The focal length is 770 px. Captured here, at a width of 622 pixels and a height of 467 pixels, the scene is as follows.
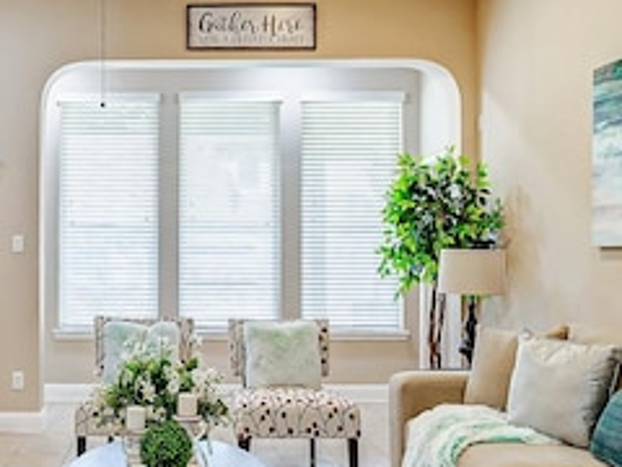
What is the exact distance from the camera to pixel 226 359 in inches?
240

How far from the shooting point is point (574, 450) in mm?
3152

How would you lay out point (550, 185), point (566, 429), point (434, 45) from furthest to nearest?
point (434, 45) > point (550, 185) > point (566, 429)

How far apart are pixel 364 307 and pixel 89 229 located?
7.71ft

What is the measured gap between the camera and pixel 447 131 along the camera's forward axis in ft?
19.4

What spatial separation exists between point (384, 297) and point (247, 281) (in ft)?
3.71

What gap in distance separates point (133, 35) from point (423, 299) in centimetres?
294

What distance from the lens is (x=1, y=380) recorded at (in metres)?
5.07

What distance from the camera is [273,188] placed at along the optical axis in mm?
6370

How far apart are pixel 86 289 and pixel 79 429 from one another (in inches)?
85.2

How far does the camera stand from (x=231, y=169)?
631 cm

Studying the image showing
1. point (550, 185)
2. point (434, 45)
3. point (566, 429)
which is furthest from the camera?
point (434, 45)

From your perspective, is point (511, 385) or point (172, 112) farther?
point (172, 112)

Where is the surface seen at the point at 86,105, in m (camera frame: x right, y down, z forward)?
(-1.85, -1.05, 6.14)

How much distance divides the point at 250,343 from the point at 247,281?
160 cm

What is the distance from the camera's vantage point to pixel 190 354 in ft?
9.12

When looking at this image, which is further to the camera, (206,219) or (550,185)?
(206,219)

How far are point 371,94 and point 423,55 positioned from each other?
912mm

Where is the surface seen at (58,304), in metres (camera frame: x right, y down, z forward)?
(-2.11, 0.59, 6.12)

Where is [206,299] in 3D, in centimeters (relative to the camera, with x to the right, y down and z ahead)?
(-89, 55, 626)

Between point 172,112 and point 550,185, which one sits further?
point 172,112

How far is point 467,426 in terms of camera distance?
3.32m

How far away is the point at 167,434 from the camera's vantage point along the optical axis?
8.12 feet
